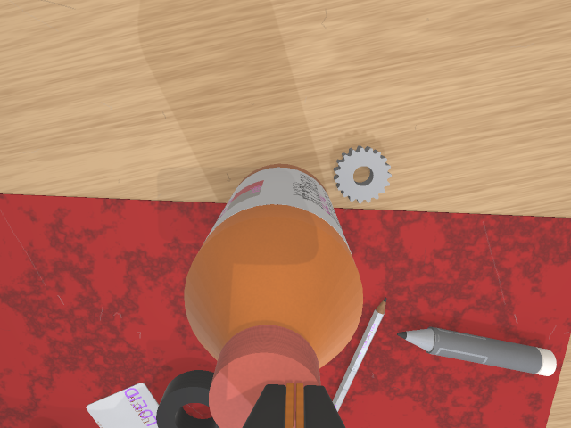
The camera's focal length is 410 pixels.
What is the Euclidean distance from the gripper fingertips to the pencil at column 359, row 354? (in centimeters)
Answer:
20.9 centimeters
what's the side-to-side gap from the fingers to the roll of tape at column 184, row 394
(in centimeters)
Answer:
left by 8.1 centimeters
How much should the hand move up or down, in its own frame, to line up with the bottle at column 272, row 290? (in centimeters)
Answer:
up by 1.8 centimeters
How much should the hand move in the plane normal to the approach direction to point right at the gear at column 373, row 180? (in centimeters)
Answer:
right by 4.9 centimeters; up by 2.3 centimeters
What distance is the marker at column 483, row 350 from the robot's fingertips? (in centimeters)
Answer:
23.1 centimeters
hmm, the spot at column 464, row 242... left of my hand or right?
Answer:
right
What would it take, sideways and vertically, for the arm to point at the spot at column 117, row 176? (in centimeters)
Answer:
left by 12.1 centimeters; up by 2.2 centimeters
